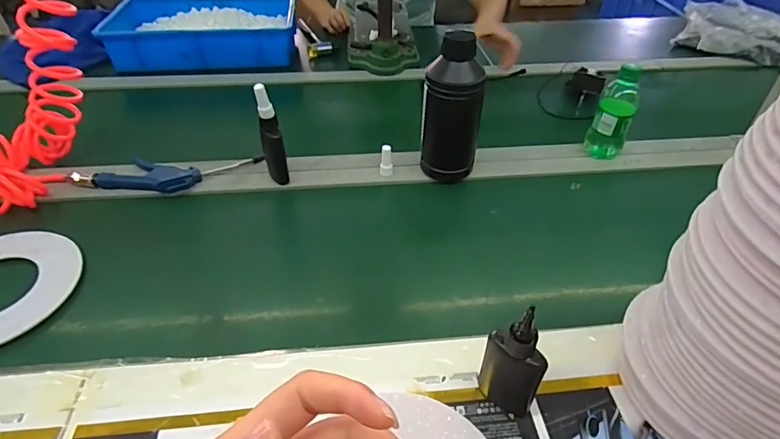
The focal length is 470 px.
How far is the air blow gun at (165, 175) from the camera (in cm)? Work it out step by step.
Edges: (67, 177), (263, 157)
Real size: about 30.7 cm
Size in pixels = sqrt((263 - 67)^2 + (177 - 157)^2) = 197 px
Depth = focal length * real size / size in pixels = 470 * 30.7 / 197 = 73.2 cm
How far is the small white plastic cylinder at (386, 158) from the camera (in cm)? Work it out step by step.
Edges: (386, 144), (386, 176)
Real size: about 5.2 cm
Size in pixels = 176 - 144 = 32 px
Depth = focal length * real size / size in pixels = 470 * 5.2 / 32 = 76.4 cm
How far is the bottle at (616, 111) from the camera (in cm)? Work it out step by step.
Edges: (634, 64), (599, 159)
Real size: about 16.7 cm
Size in pixels = sqrt((634 - 599)^2 + (159 - 64)^2) = 101 px
Depth = focal length * real size / size in pixels = 470 * 16.7 / 101 = 77.7 cm
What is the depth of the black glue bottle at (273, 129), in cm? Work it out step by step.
Edges: (259, 83), (281, 185)
Real size: about 15.5 cm
Size in pixels = sqrt((281 - 259)^2 + (185 - 83)^2) = 104 px
Depth = focal length * real size / size in pixels = 470 * 15.5 / 104 = 70.0 cm
